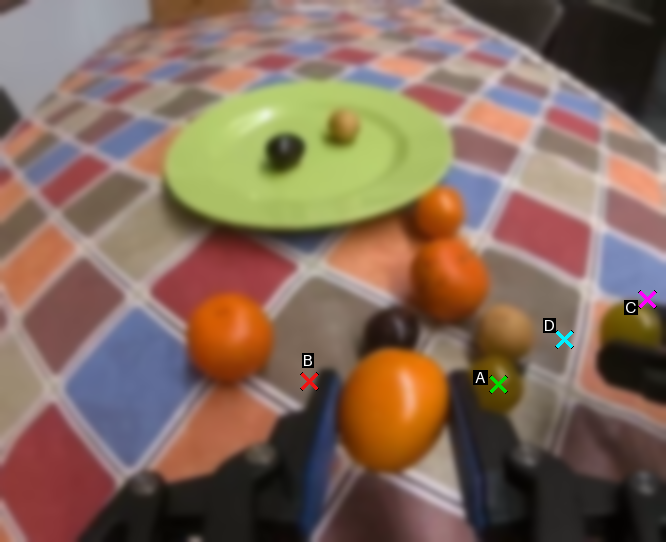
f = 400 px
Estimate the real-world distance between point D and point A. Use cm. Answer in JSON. {"value_cm": 6.8}
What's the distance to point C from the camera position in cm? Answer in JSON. {"value_cm": 19.8}
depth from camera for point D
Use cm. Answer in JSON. {"value_cm": 18.4}
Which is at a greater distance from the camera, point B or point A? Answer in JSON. {"value": "point B"}
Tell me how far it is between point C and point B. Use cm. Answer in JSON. {"value_cm": 21.8}
